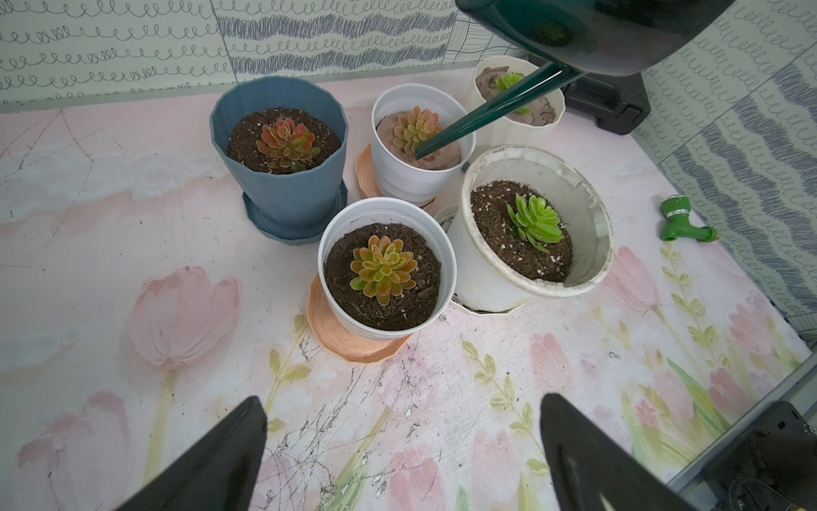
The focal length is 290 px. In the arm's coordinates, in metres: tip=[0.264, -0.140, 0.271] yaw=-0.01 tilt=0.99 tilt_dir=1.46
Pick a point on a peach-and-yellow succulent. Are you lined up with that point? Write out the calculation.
Peach-and-yellow succulent: pixel (412, 128)
Spot straight below the gripper: (367, 418)
Offset right in the picture ≈ 0.029 m
Offset up in the picture ≈ 0.280 m
Picture right, in the arm's axes = (cos(yaw), sin(yaw)) = (cos(-0.01), sin(-0.01)) = (1.000, -0.010)
Picture up, in the arm's axes = (-sin(yaw), cos(yaw)) = (0.010, 1.000)
Move = offset right × picture right + offset up × picture up = 0.029 × (1.000, -0.010) + 0.280 × (0.010, 1.000) = (0.032, 0.280) m
Target = tip + move = (0.264, -0.140) + (0.032, 0.280) = (0.296, 0.140) m
Distance to move = √(0.032² + 0.280²) = 0.282 m
Lined up (within 0.02 m)? 0.282 ≥ 0.02, so no
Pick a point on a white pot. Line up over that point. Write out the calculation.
White pot: pixel (412, 176)
Spot straight below the gripper: (367, 418)
Offset right in the picture ≈ 0.032 m
Offset up in the picture ≈ 0.225 m
Picture right, in the arm's axes = (cos(yaw), sin(yaw)) = (cos(-0.01), sin(-0.01)) = (1.000, -0.010)
Picture up, in the arm's axes = (-sin(yaw), cos(yaw)) = (0.010, 1.000)
Move = offset right × picture right + offset up × picture up = 0.032 × (1.000, -0.010) + 0.225 × (0.010, 1.000) = (0.034, 0.225) m
Target = tip + move = (0.264, -0.140) + (0.034, 0.225) = (0.298, 0.085) m
Distance to move = √(0.034² + 0.225²) = 0.228 m
Already lined up (within 0.02 m)? 0.228 ≥ 0.02, so no
